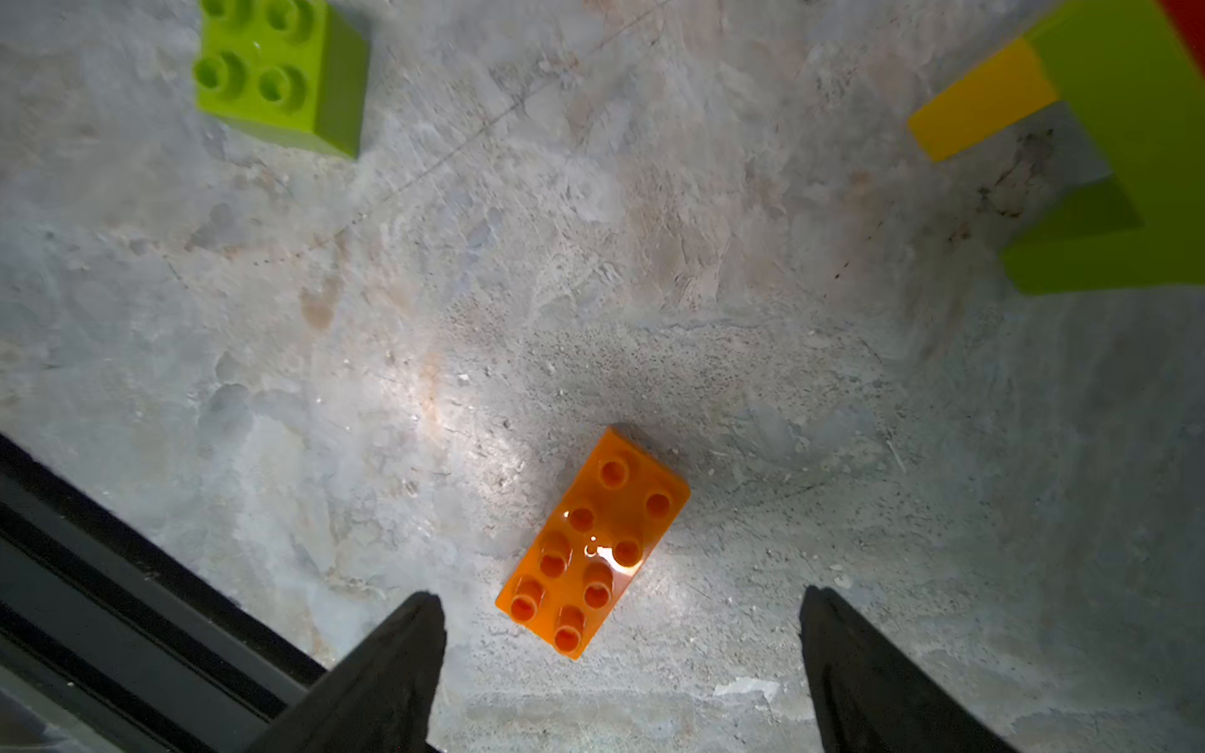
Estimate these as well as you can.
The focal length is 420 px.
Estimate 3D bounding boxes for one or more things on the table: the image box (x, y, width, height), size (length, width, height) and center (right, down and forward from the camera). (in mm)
1. orange toy brick: [496, 428, 194, 233]; [63, 31, 16]; [-3, 48, 134] mm

